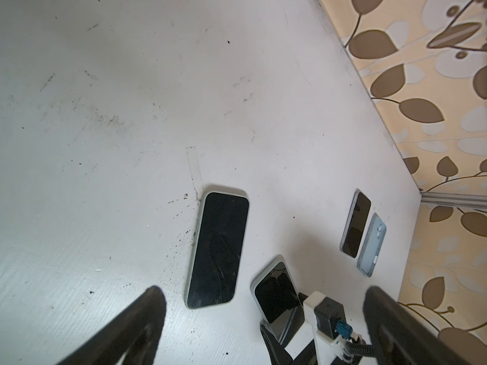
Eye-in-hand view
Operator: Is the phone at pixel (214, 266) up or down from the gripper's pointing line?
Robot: down
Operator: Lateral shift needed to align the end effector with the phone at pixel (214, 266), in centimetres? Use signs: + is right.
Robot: -6.9
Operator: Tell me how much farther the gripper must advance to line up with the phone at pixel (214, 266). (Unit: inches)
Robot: 5.7
